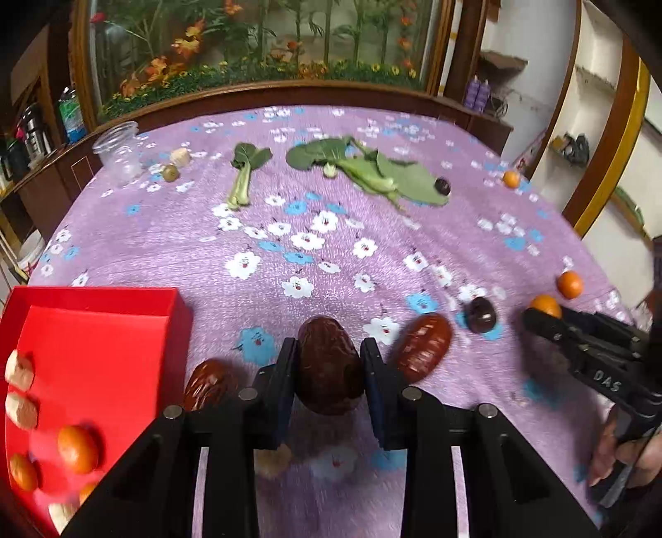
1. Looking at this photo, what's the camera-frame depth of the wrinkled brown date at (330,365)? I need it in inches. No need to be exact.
4 in
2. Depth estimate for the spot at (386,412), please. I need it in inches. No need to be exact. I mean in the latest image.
3 in
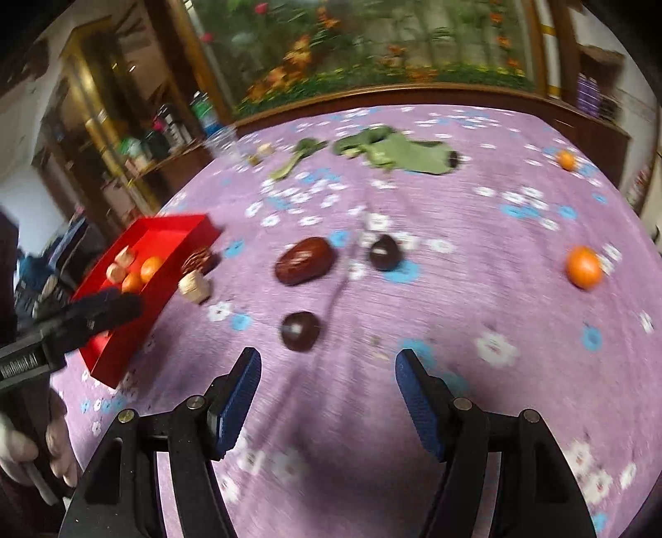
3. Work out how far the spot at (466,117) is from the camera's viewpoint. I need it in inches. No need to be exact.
15 in
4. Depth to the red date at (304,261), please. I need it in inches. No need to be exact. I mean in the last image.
8 in
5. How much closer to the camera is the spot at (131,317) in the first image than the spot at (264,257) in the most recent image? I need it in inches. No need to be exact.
4 in
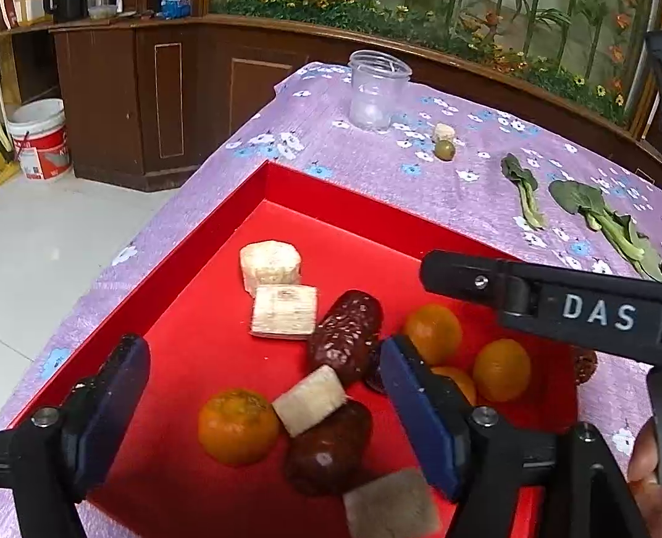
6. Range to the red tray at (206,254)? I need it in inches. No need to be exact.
8 in
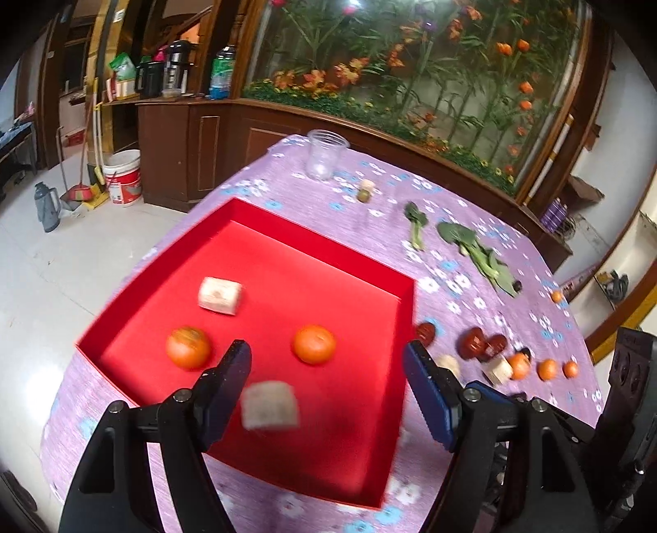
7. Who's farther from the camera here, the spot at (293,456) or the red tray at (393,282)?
The red tray at (393,282)
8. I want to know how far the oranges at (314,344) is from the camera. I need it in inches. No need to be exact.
8 in
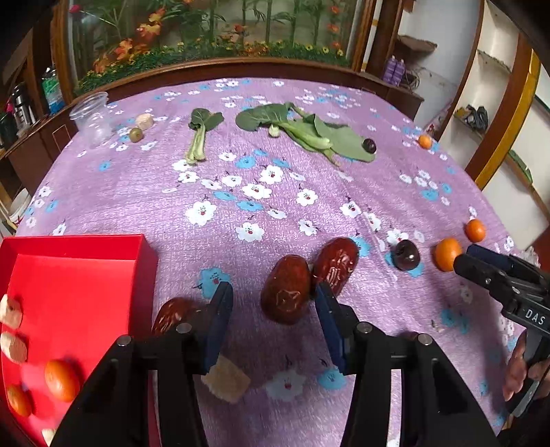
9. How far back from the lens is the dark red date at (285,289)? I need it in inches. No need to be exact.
5 in
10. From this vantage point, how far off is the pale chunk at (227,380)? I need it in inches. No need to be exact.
4 in
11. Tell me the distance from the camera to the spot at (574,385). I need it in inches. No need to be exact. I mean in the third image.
7 in
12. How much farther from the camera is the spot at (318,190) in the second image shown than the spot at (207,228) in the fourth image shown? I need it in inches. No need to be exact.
2 in
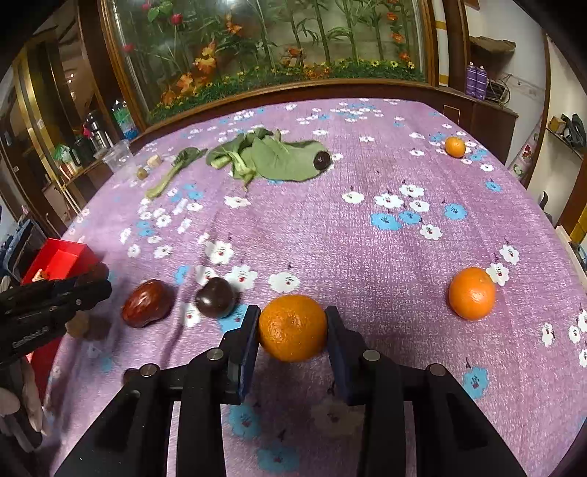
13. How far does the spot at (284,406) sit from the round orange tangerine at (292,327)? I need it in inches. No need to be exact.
2 in
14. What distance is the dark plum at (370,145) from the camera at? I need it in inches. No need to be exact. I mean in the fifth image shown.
11 in
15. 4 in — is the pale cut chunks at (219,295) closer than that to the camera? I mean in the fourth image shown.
No
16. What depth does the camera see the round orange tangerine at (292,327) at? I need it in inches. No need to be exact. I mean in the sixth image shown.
4 in
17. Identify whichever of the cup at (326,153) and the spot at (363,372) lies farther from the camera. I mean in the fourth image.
The cup at (326,153)
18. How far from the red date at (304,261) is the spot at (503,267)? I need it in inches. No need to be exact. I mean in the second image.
6 in
